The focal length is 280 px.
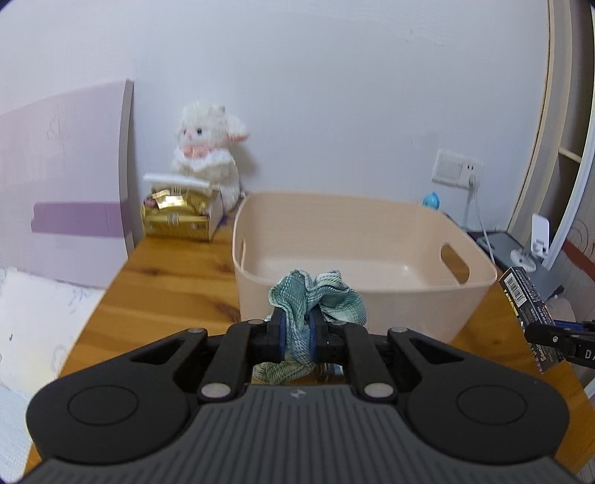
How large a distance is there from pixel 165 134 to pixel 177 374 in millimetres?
665

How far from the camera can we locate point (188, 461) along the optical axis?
36 millimetres

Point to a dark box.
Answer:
(524, 298)

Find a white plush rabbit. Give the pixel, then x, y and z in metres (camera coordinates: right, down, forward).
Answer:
(208,153), at (-0.176, -0.176, 0.510)

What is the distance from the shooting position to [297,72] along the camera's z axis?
539 mm

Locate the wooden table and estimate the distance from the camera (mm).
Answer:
(167, 276), 384 mm

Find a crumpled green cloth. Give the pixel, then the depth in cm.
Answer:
(316, 298), 13.6 cm

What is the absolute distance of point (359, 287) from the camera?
1.333 ft

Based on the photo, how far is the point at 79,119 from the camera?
18.60 inches

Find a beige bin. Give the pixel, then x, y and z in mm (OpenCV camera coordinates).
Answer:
[372,238], at (118, -6, 432)

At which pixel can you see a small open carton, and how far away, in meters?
(179,212), 0.451 meters

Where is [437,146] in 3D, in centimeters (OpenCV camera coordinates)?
(37.2, -25.4, 64.2)

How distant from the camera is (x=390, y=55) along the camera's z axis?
1.703ft

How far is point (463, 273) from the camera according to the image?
0.379 m

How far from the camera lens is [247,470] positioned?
0.036 metres

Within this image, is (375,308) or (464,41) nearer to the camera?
(375,308)

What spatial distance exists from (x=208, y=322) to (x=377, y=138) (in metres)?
0.558

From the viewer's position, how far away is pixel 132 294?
13.25 inches

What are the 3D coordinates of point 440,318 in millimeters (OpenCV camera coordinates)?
(151, 81, 260)

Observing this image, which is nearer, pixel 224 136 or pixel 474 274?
pixel 474 274

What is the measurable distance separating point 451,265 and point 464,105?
19.08 inches

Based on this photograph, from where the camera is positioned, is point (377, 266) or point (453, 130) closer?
point (377, 266)

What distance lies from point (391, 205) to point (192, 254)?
32.8 centimetres
